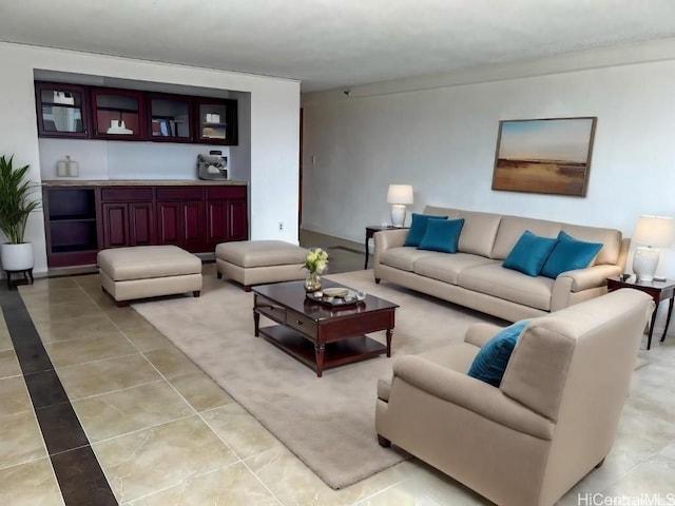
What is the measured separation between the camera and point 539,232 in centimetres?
486

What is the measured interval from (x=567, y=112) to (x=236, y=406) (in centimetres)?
429

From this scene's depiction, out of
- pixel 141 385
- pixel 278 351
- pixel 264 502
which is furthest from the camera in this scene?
pixel 278 351

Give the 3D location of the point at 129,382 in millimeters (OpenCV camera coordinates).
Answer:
(-1271, 788, 3109)

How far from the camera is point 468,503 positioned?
2.10 m

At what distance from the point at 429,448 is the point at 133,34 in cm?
437

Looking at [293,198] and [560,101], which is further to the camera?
[293,198]

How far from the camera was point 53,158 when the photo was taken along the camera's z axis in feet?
20.3

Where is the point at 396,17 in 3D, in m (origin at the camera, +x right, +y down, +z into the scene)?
(0.45, -1.80, 3.88)

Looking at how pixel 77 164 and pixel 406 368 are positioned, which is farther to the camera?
pixel 77 164

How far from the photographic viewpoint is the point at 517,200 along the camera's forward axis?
5.64 meters

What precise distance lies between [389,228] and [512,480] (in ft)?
15.0

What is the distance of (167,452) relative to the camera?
2.40 metres

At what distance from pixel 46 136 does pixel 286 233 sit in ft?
10.6

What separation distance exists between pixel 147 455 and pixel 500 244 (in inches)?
152

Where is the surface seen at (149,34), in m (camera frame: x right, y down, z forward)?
(-1.70, -1.98, 4.61)

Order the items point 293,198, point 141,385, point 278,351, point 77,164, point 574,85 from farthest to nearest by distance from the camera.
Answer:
point 293,198
point 77,164
point 574,85
point 278,351
point 141,385

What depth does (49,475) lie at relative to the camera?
221 centimetres

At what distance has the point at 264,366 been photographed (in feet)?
11.2

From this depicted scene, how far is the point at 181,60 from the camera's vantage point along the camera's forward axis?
5.88 metres

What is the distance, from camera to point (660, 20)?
3791 millimetres

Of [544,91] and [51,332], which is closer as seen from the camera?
[51,332]

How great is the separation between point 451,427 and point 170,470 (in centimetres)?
125
